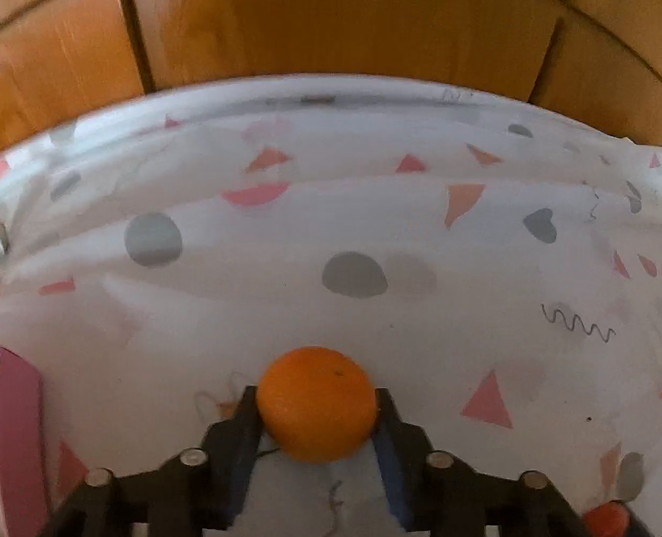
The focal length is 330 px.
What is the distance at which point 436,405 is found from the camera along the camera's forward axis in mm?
120

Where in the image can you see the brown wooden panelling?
(318, 14)

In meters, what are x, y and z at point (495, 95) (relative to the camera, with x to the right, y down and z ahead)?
(0.168, -0.182, 0.270)

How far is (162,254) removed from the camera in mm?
142

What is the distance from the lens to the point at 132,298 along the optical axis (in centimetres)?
13.0

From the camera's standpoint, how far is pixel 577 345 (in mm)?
141

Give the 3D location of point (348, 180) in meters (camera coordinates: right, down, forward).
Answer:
(0.009, -0.043, 0.155)

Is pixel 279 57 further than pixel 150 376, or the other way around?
pixel 279 57

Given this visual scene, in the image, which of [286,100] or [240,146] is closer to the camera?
[240,146]

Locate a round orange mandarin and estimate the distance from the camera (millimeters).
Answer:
[316,403], 89 millimeters

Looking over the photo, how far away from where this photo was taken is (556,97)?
274 millimetres

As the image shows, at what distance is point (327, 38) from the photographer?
8.66 inches

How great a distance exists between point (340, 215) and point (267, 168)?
6.6 cm

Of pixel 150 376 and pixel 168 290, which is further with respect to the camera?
pixel 168 290

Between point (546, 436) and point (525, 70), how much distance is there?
13.15 inches

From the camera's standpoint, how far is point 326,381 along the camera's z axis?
93 millimetres

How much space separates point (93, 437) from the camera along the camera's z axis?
94mm

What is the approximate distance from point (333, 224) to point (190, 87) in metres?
0.180

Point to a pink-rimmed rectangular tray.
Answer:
(17, 418)

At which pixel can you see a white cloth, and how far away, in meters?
(424,259), 0.161 meters

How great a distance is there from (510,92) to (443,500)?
0.366 metres
